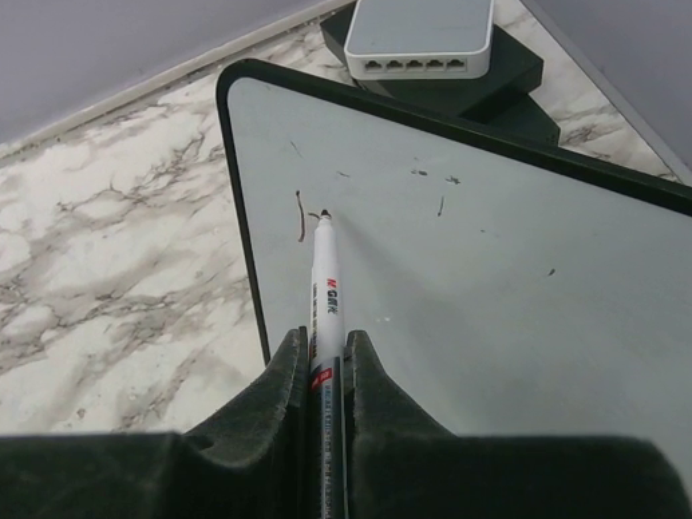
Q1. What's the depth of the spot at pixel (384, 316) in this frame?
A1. ~225 mm

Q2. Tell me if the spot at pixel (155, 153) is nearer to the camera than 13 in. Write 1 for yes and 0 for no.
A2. 0

